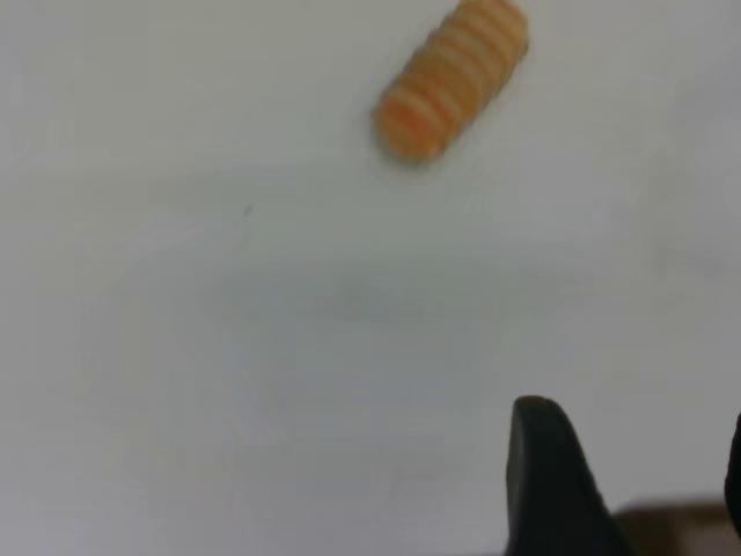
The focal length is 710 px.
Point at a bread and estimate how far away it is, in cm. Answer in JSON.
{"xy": [452, 79], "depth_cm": 48.7}
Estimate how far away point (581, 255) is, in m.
0.48
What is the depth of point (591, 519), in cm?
8.8
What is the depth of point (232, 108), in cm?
52.7
